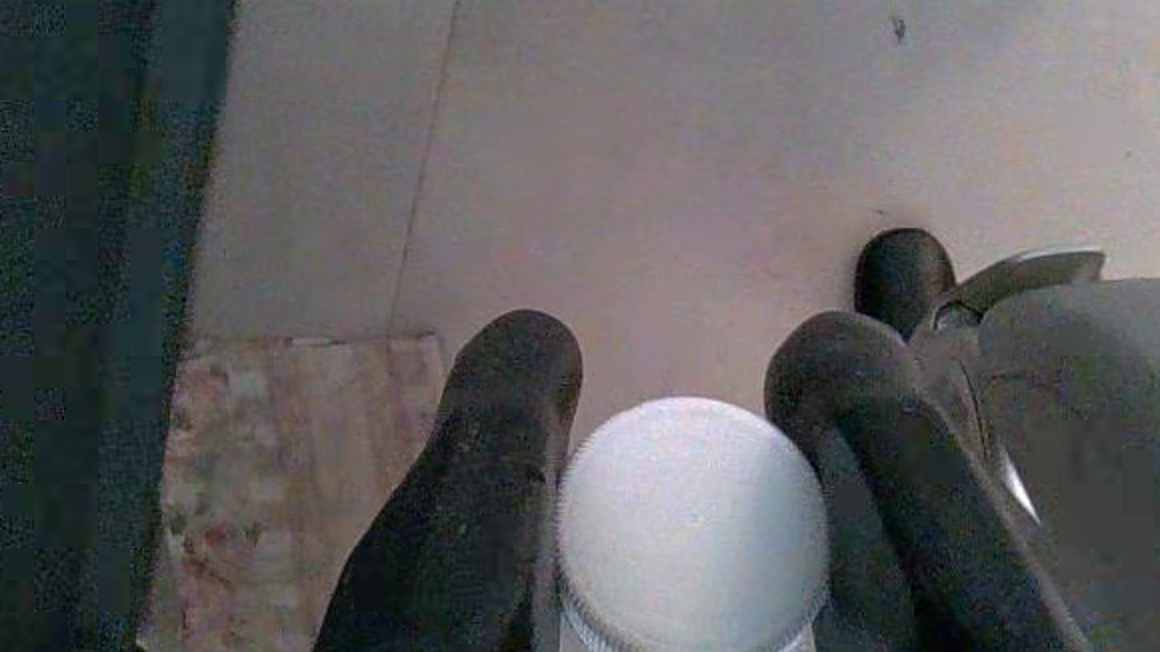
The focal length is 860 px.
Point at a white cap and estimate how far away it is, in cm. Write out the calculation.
Location: (691, 545)
Edge pixels: (561, 560), (826, 542)
Apparent size = sqrt((826 - 561)^2 + (560 - 542)^2) = 266 px
Actual size: about 2.4 cm
Depth = focal length * actual size / apparent size = 860 * 2.4 / 266 = 7.8 cm
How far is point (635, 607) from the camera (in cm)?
7.4
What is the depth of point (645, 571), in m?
0.076
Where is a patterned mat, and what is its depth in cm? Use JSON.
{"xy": [271, 503], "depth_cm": 69.6}
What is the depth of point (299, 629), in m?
0.695
